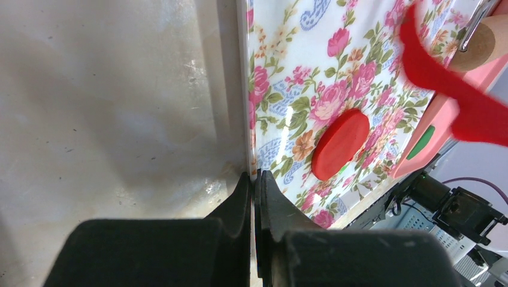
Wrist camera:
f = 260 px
Sideways direction for the floral tray at (321,46) to reach alignment with the gripper, in image terms: left.
the wooden roller is the destination; in depth from the camera, the floral tray at (321,46) goes farther
Horizontal side of the fingertips where the wooden roller appears: right
